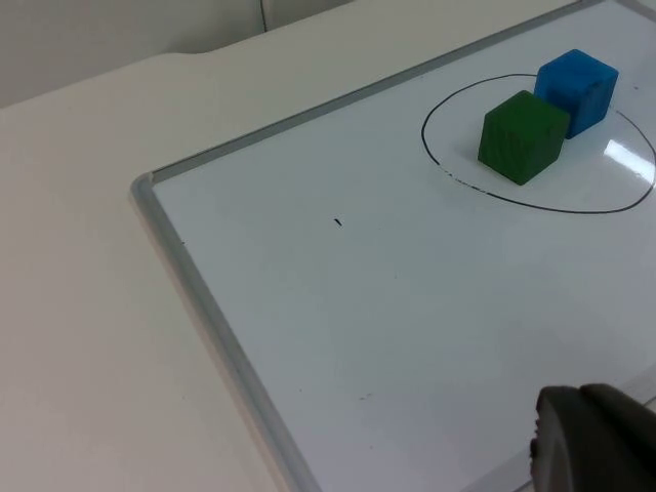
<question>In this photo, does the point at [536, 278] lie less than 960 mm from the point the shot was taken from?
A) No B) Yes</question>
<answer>B</answer>
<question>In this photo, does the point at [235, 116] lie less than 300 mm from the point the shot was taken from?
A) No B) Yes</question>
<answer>A</answer>
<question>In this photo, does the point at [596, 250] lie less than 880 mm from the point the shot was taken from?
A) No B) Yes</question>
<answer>B</answer>
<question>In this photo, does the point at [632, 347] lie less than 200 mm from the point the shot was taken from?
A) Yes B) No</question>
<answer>B</answer>
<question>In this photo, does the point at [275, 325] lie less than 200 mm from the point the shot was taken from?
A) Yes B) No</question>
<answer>B</answer>
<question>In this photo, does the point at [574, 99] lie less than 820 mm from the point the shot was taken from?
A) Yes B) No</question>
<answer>A</answer>
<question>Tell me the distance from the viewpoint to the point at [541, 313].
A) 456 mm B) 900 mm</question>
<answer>A</answer>
